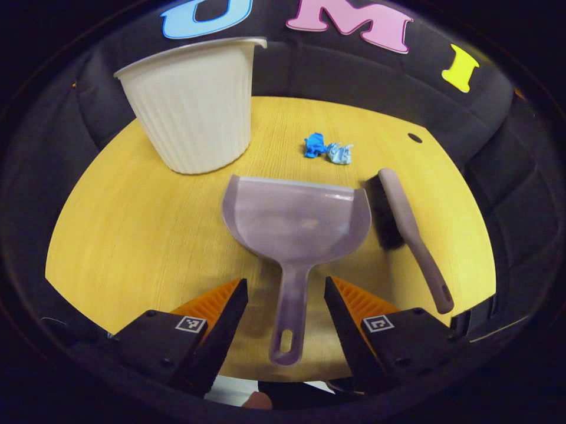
Looking through the camera, the dustpan at pixel (295,221) is about 21.0 centimetres away.
Of the point at (196,302) and the point at (214,234), the one farther from the camera is the point at (214,234).
distance from the dustpan at pixel (295,221) to the point at (214,234) is roughly 9.4 centimetres
Of the point at (143,281) and the point at (370,331), the one farther from the camera is the point at (143,281).
The offset in depth of the point at (186,297) relative to the point at (165,316) is 9.2 centimetres.
